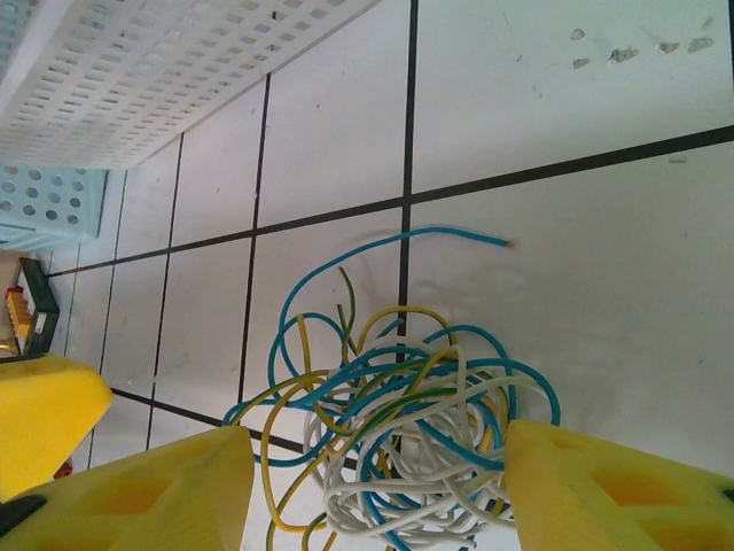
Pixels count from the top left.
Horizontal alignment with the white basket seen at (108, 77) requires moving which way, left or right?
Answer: left
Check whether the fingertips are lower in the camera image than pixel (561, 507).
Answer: no
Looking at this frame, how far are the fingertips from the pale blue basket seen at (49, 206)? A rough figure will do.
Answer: 16 in
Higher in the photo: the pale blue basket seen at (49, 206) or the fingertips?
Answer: the pale blue basket seen at (49, 206)
